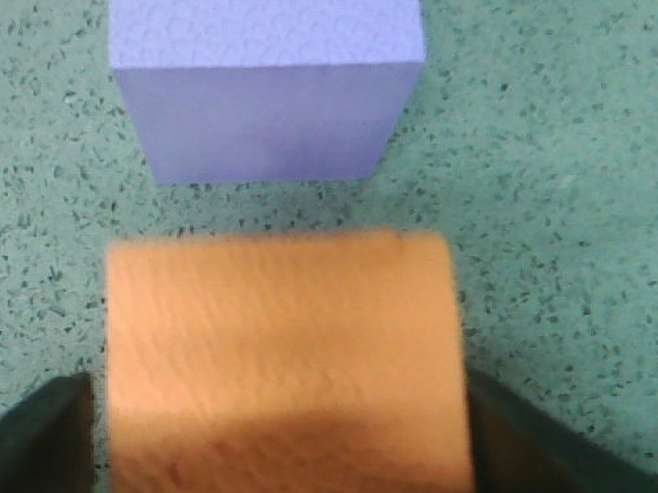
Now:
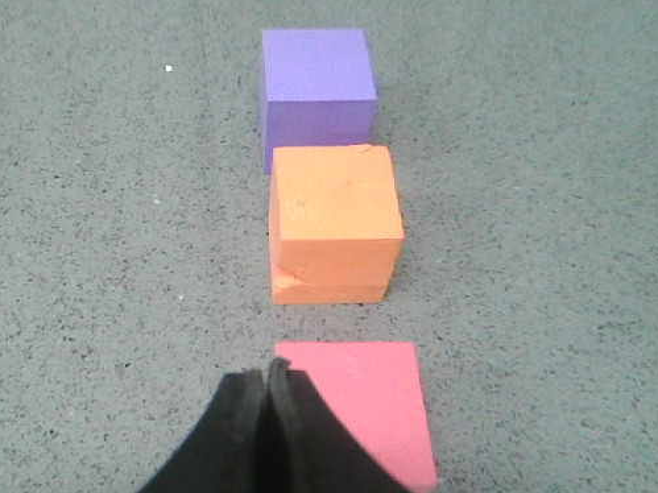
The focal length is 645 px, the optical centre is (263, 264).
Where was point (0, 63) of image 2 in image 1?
out of view
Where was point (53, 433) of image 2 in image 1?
out of view
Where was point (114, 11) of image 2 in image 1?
out of view
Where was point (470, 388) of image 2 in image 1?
out of view
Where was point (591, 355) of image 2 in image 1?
out of view
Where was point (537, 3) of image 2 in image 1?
out of view
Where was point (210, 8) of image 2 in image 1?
out of view
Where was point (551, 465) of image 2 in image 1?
out of view
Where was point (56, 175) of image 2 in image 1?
out of view
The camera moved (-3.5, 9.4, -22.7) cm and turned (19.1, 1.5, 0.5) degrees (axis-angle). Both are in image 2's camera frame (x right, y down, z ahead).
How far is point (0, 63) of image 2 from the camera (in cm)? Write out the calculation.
Same point in image 1: out of view, so can't triangulate
Depth by eye ≈ 45.1 cm
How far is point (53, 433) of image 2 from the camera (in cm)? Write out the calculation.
Same point in image 1: out of view, so can't triangulate
Depth by eye ≈ 30.8 cm
